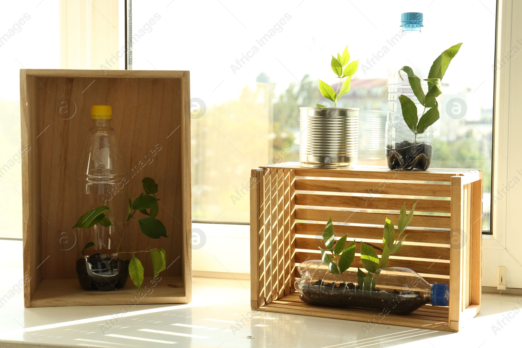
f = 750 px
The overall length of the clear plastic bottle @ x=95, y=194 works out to thirty-three centimetres.
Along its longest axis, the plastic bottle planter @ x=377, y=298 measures twenty-five centimetres.
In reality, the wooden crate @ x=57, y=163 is thirty-two centimetres wide.
